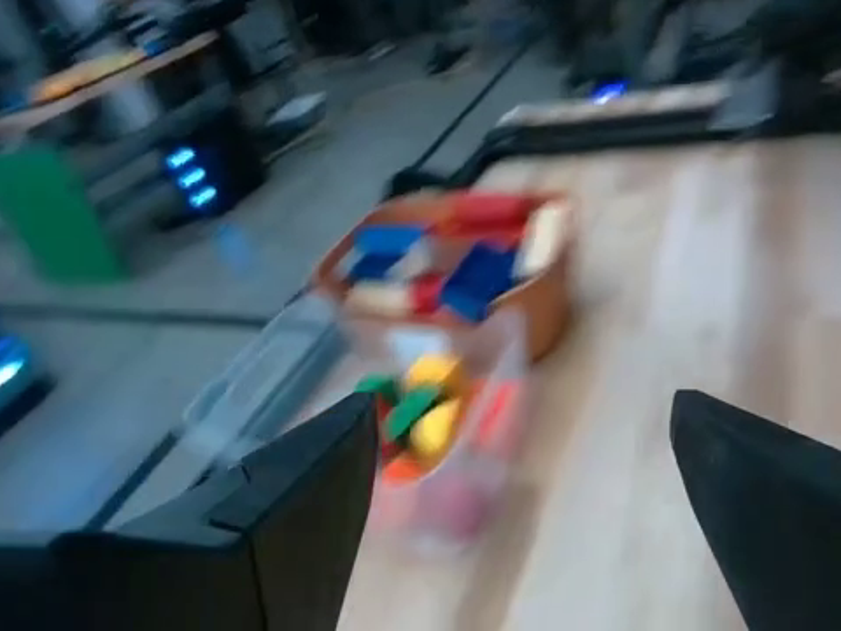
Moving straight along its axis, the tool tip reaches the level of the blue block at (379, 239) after 407 millimeters.
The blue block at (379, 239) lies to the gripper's left.
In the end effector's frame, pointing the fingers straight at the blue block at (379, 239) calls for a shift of 94 millimeters to the left and 50 millimeters down.
